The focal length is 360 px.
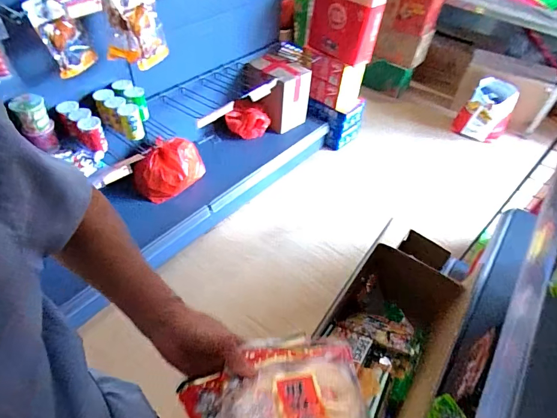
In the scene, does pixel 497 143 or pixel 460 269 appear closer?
pixel 460 269

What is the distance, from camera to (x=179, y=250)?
1.532 meters

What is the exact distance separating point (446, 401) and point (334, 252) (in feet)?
2.949

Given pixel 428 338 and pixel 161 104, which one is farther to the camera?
pixel 161 104

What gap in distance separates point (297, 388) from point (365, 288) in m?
0.676

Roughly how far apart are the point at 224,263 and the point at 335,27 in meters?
1.214

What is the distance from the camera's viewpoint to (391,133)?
2252 millimetres

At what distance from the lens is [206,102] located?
1507mm

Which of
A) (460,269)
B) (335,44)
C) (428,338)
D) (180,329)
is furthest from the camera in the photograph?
(335,44)

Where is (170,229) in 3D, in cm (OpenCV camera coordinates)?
(-43.1, 8.0, 141.8)

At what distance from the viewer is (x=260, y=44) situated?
1856mm

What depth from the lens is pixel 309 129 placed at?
1.832 m

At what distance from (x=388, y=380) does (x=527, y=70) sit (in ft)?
7.839

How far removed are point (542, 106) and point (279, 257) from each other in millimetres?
1609

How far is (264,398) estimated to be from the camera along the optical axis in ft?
1.329

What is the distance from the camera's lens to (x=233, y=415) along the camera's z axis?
39.2 centimetres

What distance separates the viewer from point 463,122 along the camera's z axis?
2.060 metres

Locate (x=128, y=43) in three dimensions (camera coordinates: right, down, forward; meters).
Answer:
(-0.473, -0.520, 1.122)

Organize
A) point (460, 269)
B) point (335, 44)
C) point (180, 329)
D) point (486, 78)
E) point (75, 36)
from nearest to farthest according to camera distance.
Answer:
point (180, 329) → point (75, 36) → point (460, 269) → point (335, 44) → point (486, 78)

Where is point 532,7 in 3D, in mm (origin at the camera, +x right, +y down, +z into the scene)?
(1422, -1131, 2105)

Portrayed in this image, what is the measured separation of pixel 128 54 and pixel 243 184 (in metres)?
0.702

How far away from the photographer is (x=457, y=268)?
4.511 ft
